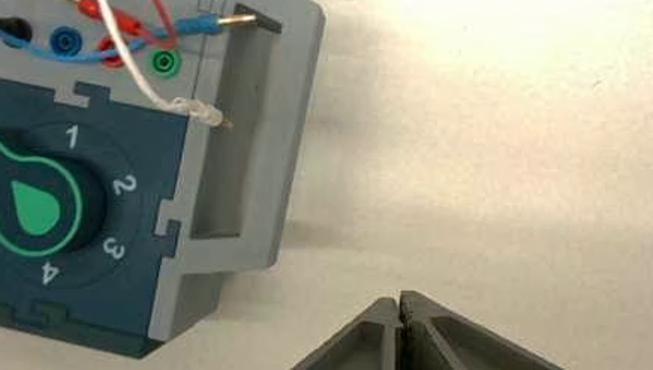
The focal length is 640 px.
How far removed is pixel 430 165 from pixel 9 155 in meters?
0.209

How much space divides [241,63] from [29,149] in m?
0.102

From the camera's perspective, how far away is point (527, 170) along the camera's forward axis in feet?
1.152

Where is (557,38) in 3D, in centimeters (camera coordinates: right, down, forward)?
(12.9, -8.2, 34.9)

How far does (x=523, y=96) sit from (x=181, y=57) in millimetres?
186

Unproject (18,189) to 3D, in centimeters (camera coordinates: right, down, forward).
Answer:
(-12.7, 0.2, 27.1)

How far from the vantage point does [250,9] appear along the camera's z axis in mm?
286

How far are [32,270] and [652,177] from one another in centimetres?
31.9

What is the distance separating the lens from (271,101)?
0.279 meters

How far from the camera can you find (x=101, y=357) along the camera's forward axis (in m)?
0.382

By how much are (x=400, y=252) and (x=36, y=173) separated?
19.0 centimetres

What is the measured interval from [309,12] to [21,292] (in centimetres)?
18.0

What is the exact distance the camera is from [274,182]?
0.914 feet

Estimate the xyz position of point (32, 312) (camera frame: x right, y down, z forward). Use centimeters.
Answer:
(-13.2, 5.8, 29.3)

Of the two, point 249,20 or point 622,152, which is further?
point 622,152

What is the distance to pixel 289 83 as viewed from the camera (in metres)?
0.278

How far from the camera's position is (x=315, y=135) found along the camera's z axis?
367mm

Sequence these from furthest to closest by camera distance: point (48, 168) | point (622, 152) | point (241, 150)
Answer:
point (622, 152)
point (241, 150)
point (48, 168)

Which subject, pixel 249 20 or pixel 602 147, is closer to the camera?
pixel 249 20

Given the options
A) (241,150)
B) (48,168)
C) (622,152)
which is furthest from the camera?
(622,152)

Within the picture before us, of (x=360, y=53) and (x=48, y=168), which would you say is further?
(x=360, y=53)

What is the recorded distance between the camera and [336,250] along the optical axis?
36.5 cm

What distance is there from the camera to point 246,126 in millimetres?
306
